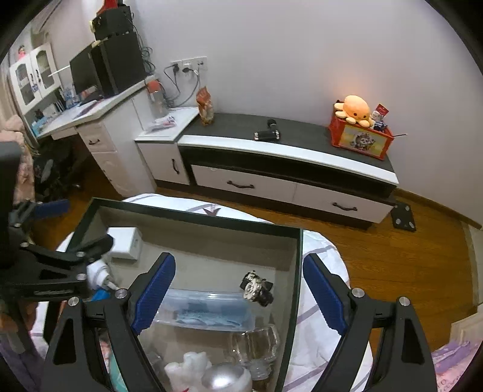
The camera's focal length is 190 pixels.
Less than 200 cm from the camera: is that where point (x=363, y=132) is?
Yes.
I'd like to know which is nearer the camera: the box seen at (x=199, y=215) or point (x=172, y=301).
Point (x=172, y=301) sits closer.
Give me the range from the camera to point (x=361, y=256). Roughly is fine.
The depth is 87 cm.
